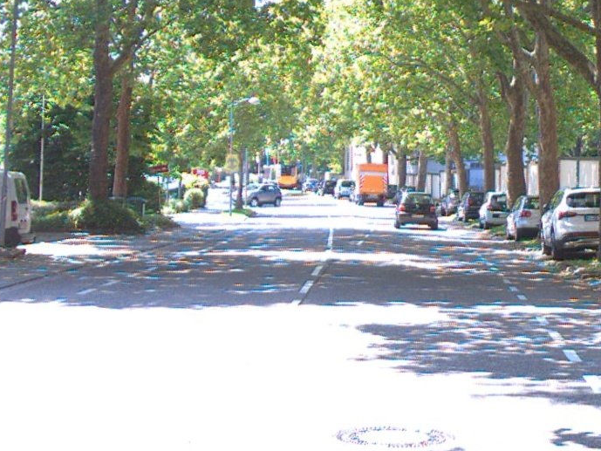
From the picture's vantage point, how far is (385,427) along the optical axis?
9.65 metres

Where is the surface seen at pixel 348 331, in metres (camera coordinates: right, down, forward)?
(0.55, 1.16, 16.09)

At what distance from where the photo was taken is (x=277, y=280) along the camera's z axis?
2463 cm

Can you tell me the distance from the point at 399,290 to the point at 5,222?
37.2 ft

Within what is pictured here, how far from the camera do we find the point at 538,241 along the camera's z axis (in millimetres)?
40198

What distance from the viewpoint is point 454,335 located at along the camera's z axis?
15708mm

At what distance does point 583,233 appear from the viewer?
107ft

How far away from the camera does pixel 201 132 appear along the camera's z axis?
3138 inches

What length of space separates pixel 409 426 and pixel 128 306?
34.5ft

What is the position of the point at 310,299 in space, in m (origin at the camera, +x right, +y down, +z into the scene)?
(0.16, 1.03, 20.82)

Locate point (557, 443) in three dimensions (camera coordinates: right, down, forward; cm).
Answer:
(163, 132, 883)

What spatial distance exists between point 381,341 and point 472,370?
2645mm

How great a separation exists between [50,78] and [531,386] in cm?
4750

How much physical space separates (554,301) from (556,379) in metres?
8.80

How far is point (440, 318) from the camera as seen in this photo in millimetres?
17879

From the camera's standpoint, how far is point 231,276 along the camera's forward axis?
25879 mm

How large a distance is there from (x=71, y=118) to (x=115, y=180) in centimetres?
1121

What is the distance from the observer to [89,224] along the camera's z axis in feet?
148
